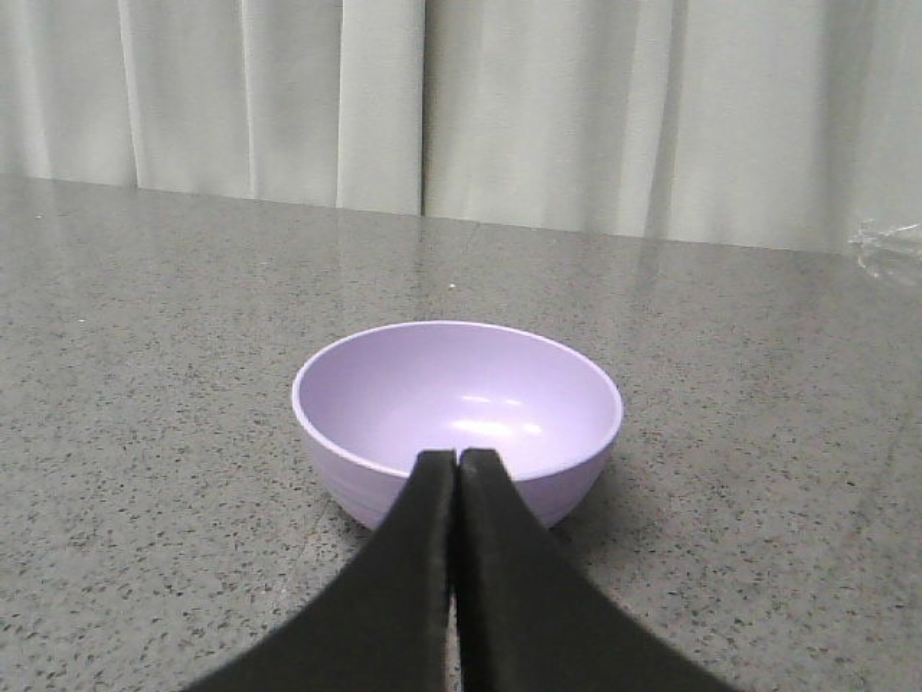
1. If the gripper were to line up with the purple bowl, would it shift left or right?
left
